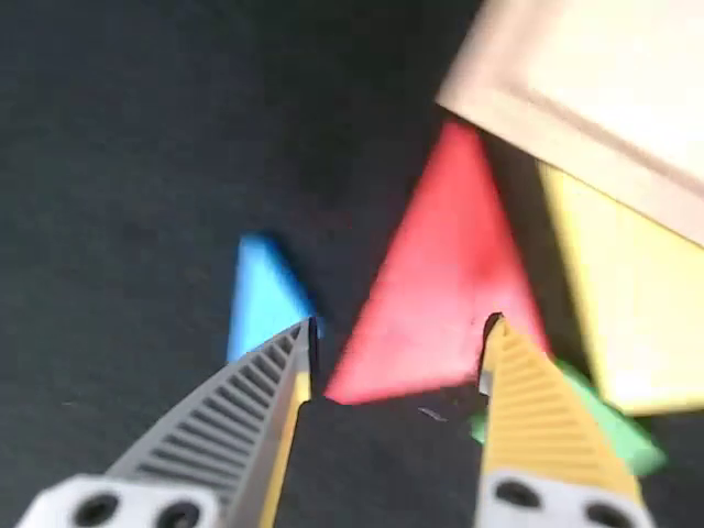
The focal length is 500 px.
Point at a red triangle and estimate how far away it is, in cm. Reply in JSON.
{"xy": [440, 287], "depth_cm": 14.7}
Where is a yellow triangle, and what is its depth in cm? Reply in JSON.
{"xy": [616, 298], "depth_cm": 13.4}
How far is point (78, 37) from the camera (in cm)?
14.9
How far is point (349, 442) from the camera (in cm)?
17.3
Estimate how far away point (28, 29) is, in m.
0.152
